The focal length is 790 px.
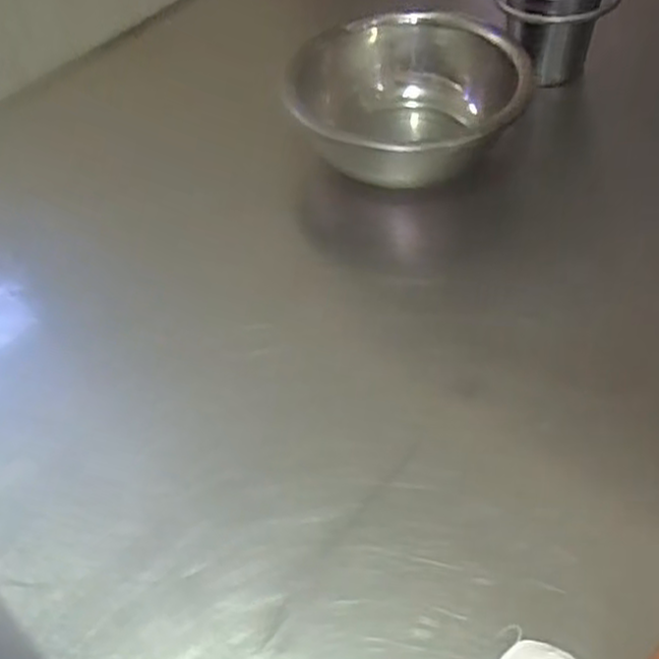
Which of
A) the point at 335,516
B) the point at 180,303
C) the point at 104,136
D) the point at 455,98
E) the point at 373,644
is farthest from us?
the point at 104,136

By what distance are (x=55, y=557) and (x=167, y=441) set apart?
0.136m

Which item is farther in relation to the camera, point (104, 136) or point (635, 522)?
point (104, 136)

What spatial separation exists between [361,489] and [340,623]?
118 mm

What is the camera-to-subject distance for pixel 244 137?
1.683m

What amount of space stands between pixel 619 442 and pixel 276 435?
0.317 metres

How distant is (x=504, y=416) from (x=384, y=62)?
51.6cm

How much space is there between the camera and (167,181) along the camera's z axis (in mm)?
1764

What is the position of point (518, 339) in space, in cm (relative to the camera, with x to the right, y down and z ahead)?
(19.5, 1.0, 80.7)

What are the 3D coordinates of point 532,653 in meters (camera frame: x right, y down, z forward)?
(0.142, 0.226, 0.542)

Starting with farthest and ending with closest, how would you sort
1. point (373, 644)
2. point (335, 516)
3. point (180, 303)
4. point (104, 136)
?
1. point (104, 136)
2. point (180, 303)
3. point (335, 516)
4. point (373, 644)

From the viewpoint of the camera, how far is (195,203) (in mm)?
1837

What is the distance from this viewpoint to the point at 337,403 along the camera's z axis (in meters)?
0.754

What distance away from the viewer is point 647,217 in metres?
1.598

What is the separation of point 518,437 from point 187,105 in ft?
3.564

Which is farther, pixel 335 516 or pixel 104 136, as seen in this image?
pixel 104 136

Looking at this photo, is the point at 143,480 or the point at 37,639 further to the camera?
the point at 143,480

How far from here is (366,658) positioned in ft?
1.988

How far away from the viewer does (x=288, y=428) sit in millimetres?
744

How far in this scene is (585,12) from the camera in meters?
0.966

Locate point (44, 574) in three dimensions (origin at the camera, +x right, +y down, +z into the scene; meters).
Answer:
(-0.238, 0.204, 0.668)

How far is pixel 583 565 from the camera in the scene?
2.095 feet

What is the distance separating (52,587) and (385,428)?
1.030ft
